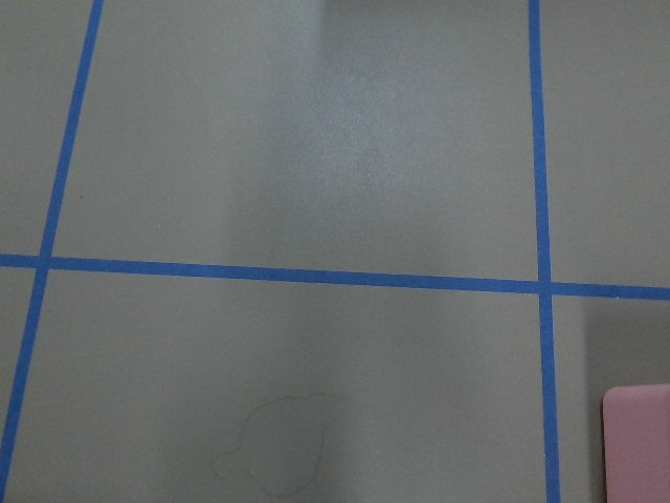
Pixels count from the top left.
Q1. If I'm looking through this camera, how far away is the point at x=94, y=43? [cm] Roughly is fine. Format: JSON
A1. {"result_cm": 44}

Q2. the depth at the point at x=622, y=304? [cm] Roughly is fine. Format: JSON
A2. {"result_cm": 38}

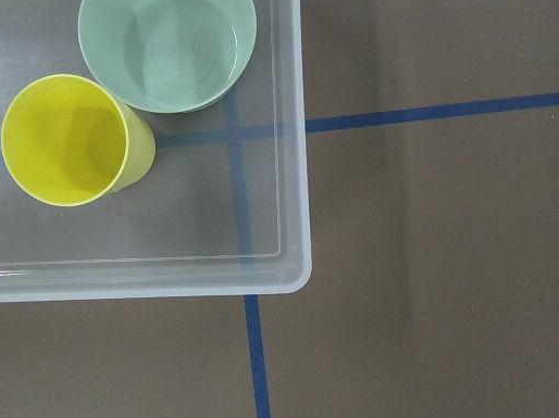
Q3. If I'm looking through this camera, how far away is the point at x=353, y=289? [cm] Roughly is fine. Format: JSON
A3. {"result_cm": 38}

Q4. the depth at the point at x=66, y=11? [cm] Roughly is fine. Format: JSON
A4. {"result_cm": 38}

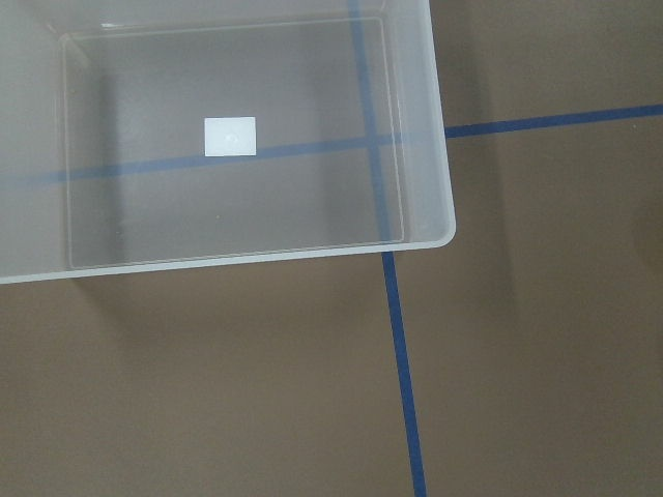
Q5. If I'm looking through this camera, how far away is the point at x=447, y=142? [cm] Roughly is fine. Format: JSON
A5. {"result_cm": 43}

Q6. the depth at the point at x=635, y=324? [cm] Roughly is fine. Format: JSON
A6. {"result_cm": 42}

